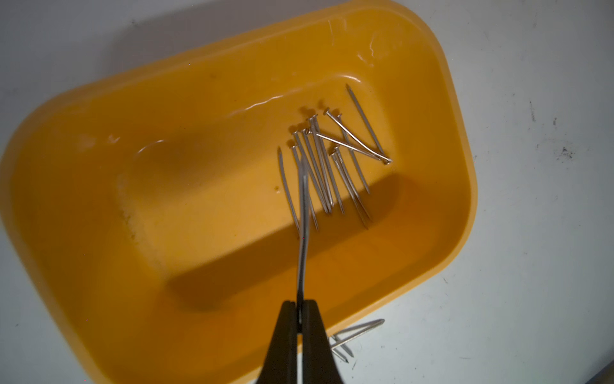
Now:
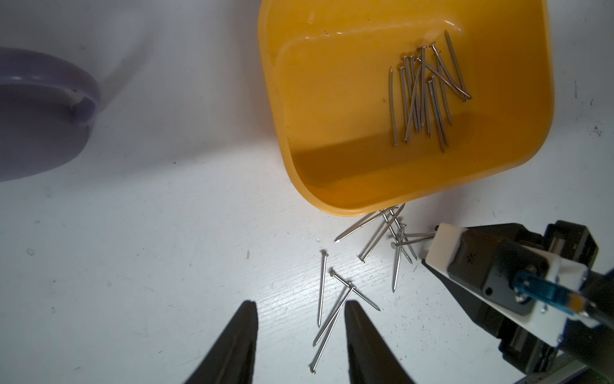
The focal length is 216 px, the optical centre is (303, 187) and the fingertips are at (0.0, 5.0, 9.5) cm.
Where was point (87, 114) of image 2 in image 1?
out of view
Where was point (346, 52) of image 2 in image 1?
[216, 144]
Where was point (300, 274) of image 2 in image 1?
out of view
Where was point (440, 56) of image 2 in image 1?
[341, 121]
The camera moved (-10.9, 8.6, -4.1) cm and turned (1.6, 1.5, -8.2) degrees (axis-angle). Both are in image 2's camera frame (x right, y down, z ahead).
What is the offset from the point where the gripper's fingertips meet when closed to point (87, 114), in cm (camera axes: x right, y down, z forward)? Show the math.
Same point in image 1: out of view, so can't triangulate
Estimated depth ≈ 14.2 cm
Right of the camera ≈ -14.3 cm
Down from the camera ≈ -4.6 cm
Offset = (right, down, depth) - fingertips = (-14.3, -4.6, 14.2) - (0.0, 5.0, 9.5) = (-14.3, -9.6, 4.7) cm
Between the fingers? no
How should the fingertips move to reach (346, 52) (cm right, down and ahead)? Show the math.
Same point in image 1: (216, 144)
Lens distortion: small
Without the rotation = (216, 144) rotated by (-1.6, -1.5, 8.2) degrees = (217, 137)
Parallax in x = 217 - 346 = -129 px
Pixels from centre = 217 - 303 = -86 px
Depth = (focal length * move right - pixels from centre * move ahead) / parallax = (216 * (-10.9) - (-86) * (-4.1)) / (-129) = (-2354.4 - 352.6) / (-129) = -2707 / (-129) = 21.0 cm
Right of the camera ≈ 4.2 cm
Down from the camera ≈ -12.4 cm
Offset = (right, down, depth) - fingertips = (4.2, -12.4, 21.0) - (0.0, 5.0, 9.5) = (4.2, -17.4, 11.5) cm
Between the fingers? no
